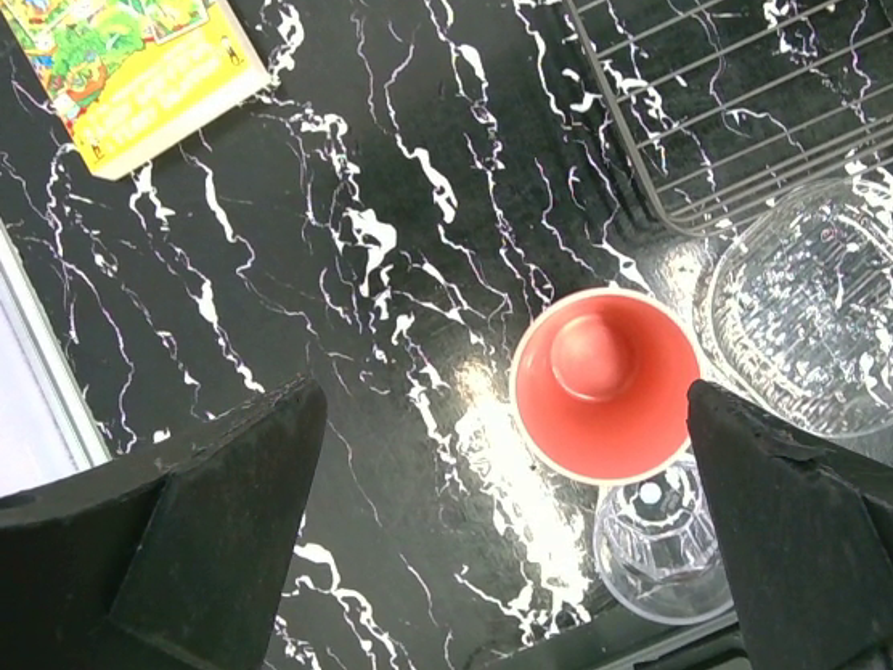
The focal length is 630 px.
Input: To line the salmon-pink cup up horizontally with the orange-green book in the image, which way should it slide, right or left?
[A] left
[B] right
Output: A
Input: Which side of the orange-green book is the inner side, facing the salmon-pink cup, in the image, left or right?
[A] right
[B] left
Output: A
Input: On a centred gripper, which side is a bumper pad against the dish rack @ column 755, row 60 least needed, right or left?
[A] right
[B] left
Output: B
